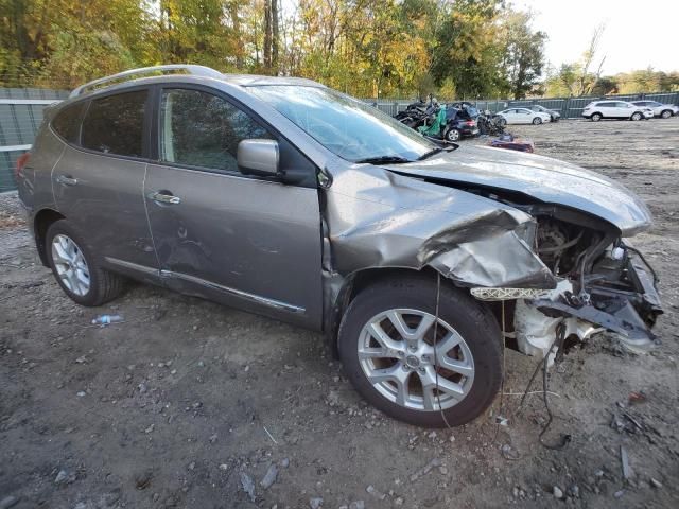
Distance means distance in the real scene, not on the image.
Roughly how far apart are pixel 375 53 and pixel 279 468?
25020 millimetres

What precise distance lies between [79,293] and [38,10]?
9.50 meters

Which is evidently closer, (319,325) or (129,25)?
(319,325)

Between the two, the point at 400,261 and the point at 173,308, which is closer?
the point at 400,261

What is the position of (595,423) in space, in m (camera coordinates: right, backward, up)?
(1.34, -2.21, -0.88)

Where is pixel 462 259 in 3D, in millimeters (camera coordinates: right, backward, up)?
(540, -1858, -21)

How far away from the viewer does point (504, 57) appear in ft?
147

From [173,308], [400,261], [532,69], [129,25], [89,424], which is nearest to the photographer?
[400,261]

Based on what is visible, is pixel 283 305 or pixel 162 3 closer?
pixel 283 305

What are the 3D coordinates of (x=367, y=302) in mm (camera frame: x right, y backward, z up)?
(142, -2131, -244)

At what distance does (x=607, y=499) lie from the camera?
5.90 ft

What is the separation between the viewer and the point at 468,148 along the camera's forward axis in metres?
3.22

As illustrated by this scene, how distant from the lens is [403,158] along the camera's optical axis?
2566mm

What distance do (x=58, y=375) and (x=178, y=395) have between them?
0.89m

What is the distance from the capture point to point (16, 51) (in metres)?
9.45

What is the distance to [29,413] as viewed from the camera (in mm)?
2428

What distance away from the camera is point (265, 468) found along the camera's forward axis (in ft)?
6.68

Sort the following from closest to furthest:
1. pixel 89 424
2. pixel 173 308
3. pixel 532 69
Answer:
pixel 89 424, pixel 173 308, pixel 532 69

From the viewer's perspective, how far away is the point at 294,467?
2039 mm

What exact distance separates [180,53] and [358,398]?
14477 mm

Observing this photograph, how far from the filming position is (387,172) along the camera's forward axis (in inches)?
83.7

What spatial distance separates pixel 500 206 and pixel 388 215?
50 centimetres

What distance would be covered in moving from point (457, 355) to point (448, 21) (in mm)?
40325
